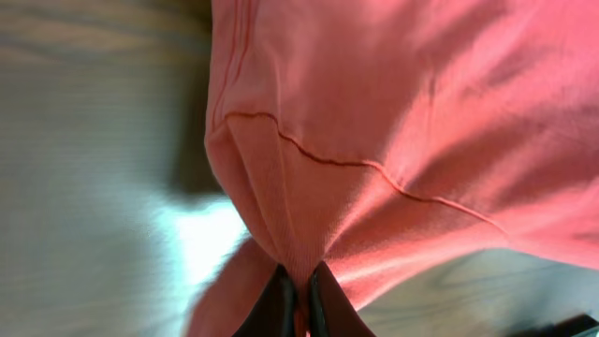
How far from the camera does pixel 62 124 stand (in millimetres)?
172

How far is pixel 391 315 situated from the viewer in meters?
0.329

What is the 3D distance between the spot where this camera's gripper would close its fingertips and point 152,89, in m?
0.149

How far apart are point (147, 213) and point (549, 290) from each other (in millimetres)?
536

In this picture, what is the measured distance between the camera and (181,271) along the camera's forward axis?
22.7 cm

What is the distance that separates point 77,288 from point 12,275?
0.036m

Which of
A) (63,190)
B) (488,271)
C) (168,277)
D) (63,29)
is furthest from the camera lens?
(488,271)

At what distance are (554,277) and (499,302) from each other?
0.104 metres

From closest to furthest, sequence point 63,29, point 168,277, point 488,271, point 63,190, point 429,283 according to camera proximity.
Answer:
point 63,29 < point 63,190 < point 168,277 < point 429,283 < point 488,271

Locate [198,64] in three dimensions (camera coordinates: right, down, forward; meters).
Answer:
(-0.063, -0.064, 0.186)

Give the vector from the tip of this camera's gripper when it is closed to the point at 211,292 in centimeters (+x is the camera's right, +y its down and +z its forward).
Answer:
(-7.1, 6.5, 14.7)

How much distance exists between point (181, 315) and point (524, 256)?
40.5cm

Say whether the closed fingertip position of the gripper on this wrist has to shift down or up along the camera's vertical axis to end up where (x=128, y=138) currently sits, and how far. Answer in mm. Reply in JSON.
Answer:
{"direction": "up", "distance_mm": 53}

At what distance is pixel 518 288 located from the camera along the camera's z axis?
0.402 metres

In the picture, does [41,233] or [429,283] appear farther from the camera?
[429,283]

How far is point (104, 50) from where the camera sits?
167 mm

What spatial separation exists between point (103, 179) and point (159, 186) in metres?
0.033

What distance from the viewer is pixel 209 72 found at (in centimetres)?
18.9

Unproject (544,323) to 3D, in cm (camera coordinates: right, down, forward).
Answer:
(37.2, 23.7, 46.2)

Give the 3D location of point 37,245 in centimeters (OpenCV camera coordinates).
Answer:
(-16.6, 4.8, 18.8)

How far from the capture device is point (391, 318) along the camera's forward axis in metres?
0.331

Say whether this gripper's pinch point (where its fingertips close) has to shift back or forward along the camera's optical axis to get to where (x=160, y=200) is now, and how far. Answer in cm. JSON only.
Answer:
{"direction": "forward", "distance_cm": 11.0}

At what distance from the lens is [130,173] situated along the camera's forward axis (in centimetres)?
19.3

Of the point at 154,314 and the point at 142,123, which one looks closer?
the point at 142,123

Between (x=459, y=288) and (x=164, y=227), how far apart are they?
1.089ft

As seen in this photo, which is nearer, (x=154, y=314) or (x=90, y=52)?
(x=90, y=52)

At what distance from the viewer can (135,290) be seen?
0.220 metres
